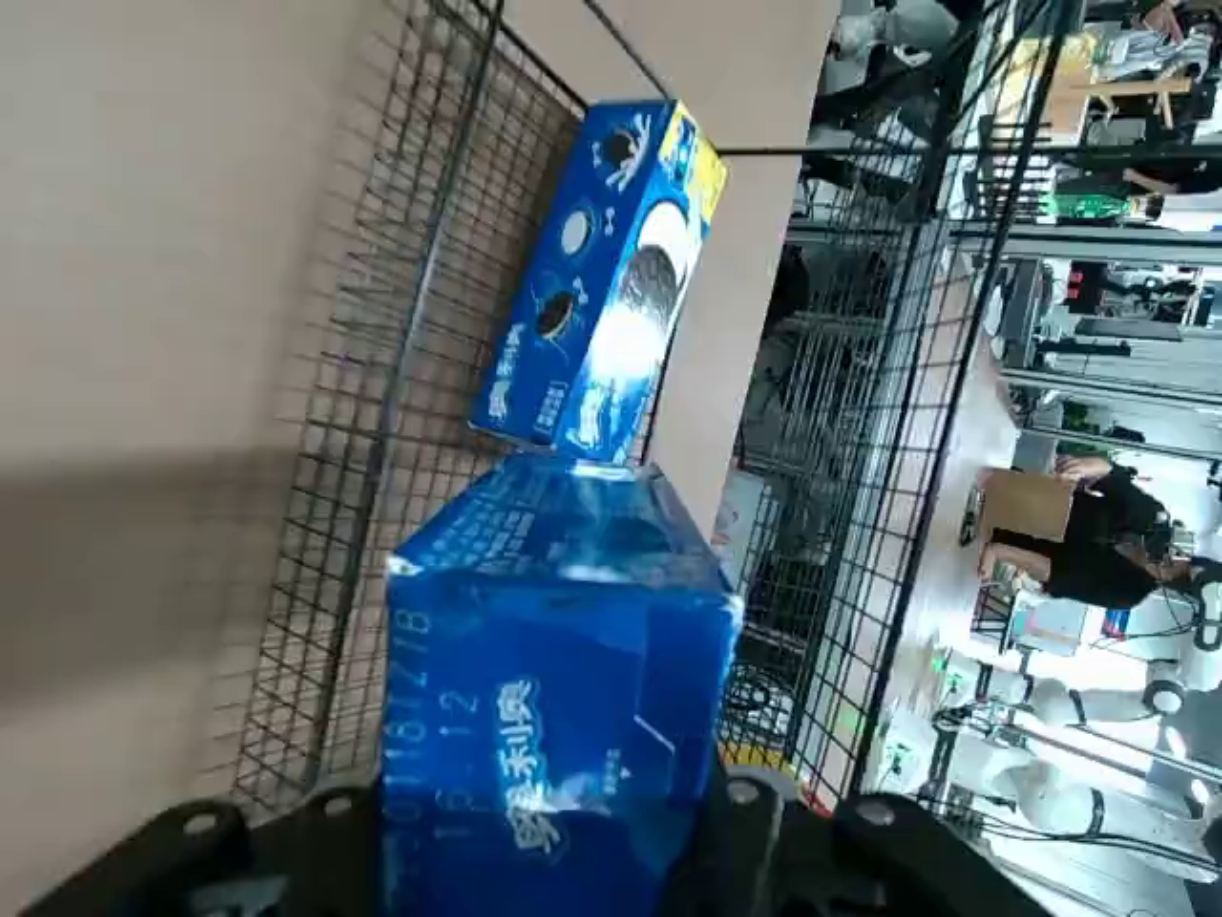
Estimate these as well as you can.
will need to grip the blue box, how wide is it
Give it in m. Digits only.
0.078
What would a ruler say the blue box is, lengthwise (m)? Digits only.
0.168
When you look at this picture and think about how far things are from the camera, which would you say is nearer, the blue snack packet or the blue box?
blue snack packet
